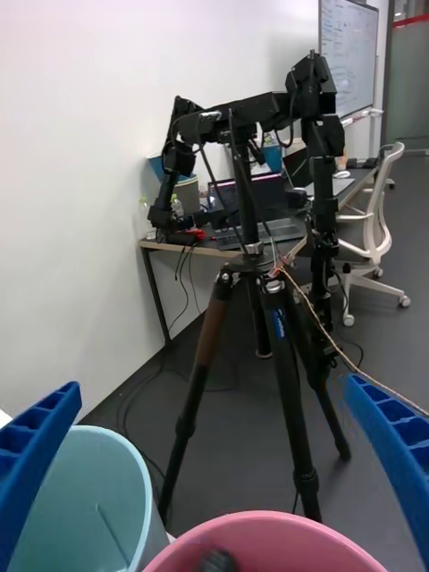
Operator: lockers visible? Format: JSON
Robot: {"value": false}
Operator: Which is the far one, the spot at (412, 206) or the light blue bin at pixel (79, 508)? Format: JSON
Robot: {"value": "spot at (412, 206)"}
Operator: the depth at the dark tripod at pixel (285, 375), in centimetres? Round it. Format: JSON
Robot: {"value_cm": 69}
